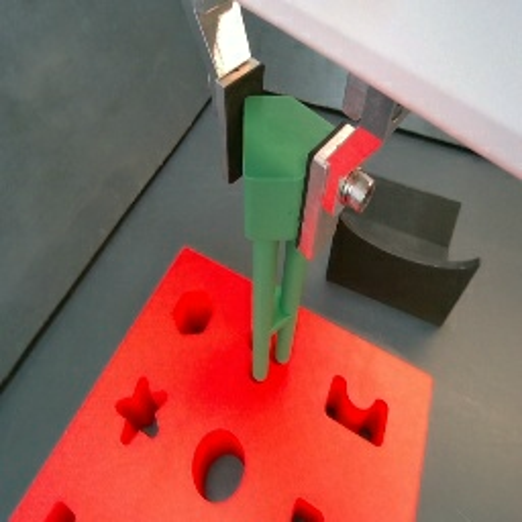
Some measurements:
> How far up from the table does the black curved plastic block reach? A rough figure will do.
~64 mm
